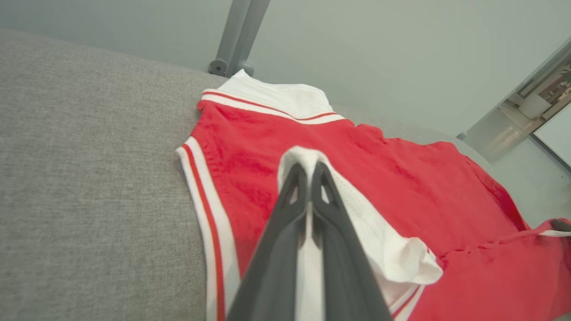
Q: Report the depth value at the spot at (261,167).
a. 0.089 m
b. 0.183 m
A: b
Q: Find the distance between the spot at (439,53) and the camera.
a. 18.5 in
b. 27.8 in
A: b
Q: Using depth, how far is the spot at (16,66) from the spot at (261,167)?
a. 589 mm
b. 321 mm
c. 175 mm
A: c
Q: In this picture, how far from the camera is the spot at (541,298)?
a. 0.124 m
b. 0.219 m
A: b
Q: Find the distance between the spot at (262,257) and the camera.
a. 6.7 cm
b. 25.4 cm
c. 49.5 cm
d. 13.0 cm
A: a
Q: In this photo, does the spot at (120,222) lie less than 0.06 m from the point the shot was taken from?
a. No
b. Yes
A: a
